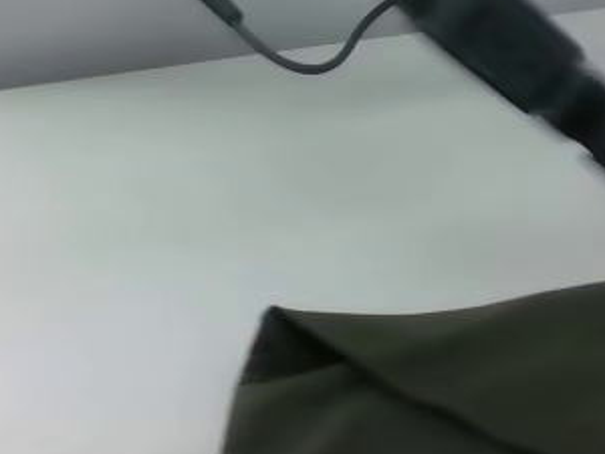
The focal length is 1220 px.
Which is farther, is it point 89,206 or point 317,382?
point 89,206

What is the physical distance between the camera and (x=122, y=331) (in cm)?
54.8

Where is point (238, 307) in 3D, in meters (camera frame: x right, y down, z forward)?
(-0.029, 0.037, 0.559)

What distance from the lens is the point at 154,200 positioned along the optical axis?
0.652 meters

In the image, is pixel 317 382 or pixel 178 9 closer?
pixel 317 382

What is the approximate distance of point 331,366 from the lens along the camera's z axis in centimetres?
50.9

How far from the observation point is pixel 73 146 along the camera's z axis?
2.354ft

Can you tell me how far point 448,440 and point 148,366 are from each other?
0.134 metres

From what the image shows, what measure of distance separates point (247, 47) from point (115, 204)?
0.229m

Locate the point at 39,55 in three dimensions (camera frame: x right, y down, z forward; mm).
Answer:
(-179, -116, 819)

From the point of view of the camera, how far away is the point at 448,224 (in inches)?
24.11

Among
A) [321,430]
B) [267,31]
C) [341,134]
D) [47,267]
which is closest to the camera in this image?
[321,430]

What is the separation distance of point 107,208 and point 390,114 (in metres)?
0.186

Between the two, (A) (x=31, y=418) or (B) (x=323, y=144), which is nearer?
(A) (x=31, y=418)

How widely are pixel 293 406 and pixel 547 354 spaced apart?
0.351ft

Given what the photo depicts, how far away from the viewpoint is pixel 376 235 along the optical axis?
609 mm

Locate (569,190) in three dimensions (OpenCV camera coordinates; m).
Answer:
(0.137, -0.019, 0.636)

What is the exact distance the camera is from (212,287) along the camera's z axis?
0.575 meters

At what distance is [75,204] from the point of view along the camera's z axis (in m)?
0.655

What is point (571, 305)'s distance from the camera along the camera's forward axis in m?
0.535

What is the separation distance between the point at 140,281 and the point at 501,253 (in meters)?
0.172

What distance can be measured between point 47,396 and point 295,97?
1.015ft

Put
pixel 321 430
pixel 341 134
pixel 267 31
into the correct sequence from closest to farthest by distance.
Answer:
pixel 321 430
pixel 341 134
pixel 267 31
